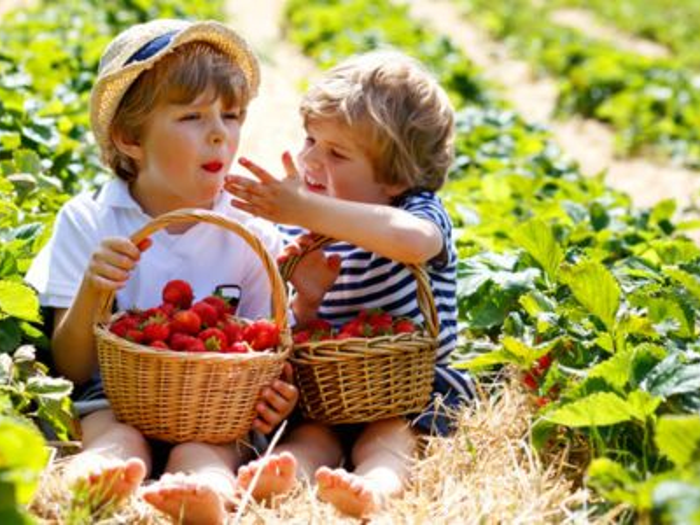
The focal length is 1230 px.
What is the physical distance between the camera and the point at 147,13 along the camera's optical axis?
33.9 ft

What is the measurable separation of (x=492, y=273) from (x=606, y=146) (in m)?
7.35

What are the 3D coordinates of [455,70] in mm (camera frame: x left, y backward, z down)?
(-846, -9784, -1532)

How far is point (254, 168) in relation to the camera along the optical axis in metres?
3.23

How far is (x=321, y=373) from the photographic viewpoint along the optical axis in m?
3.39

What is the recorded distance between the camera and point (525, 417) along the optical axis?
3432 millimetres

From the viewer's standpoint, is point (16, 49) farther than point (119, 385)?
Yes

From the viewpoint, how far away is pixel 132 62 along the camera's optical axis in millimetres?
3596

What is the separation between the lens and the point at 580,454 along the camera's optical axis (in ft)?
10.5

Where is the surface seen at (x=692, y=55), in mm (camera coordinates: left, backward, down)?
(-4679, -16598, -2838)

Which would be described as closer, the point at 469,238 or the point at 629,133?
the point at 469,238

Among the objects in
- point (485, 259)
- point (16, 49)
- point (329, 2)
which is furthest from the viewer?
point (329, 2)

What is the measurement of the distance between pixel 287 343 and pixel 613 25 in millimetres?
18886

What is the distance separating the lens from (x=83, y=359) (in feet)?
11.4

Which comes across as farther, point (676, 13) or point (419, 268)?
point (676, 13)

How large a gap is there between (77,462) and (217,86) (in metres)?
1.20

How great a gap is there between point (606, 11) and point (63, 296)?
20152 mm

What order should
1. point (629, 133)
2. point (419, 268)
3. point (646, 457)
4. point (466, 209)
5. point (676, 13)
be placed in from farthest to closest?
point (676, 13) > point (629, 133) > point (466, 209) > point (419, 268) > point (646, 457)

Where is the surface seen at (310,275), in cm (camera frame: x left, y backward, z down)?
(12, -367, 4)

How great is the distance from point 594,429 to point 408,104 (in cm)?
127

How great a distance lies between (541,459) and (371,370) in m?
0.52

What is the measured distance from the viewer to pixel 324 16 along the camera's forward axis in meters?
13.6

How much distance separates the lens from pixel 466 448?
341cm
